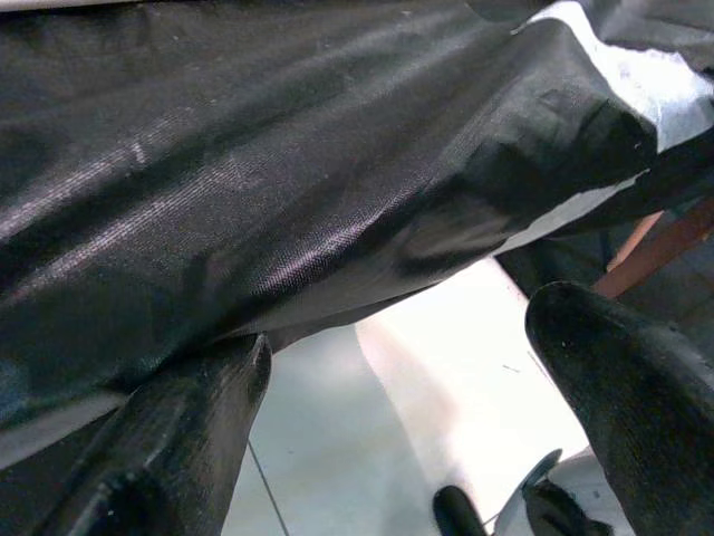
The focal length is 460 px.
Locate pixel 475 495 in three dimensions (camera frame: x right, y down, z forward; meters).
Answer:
(0.174, 0.355, 0.696)

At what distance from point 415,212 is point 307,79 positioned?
39 mm

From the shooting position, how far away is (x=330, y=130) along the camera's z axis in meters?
0.10

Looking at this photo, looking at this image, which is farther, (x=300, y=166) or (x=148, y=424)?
(x=300, y=166)

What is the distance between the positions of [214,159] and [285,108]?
0.068ft

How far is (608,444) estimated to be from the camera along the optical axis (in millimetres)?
73

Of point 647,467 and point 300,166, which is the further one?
point 300,166

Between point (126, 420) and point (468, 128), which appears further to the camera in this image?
point (468, 128)

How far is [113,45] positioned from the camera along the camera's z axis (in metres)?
0.10

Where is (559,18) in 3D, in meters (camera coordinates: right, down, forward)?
(0.064, -0.081, 0.147)

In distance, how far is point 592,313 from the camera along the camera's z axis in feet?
0.27

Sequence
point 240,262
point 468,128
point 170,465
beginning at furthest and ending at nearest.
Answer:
point 468,128, point 240,262, point 170,465

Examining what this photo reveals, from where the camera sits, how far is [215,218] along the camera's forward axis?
8.1 centimetres

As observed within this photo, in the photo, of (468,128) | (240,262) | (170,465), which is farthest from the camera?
(468,128)

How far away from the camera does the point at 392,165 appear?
100 mm

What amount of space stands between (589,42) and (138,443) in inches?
6.49

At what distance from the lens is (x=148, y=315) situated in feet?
0.24

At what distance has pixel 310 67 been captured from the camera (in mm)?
104

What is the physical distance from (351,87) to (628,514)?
3.88 inches

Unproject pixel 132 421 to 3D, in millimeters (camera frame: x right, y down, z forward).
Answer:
(-33, 22, 65)

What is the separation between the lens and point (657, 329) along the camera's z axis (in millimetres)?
72

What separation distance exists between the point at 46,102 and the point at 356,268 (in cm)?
6.6

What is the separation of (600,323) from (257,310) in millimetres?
62
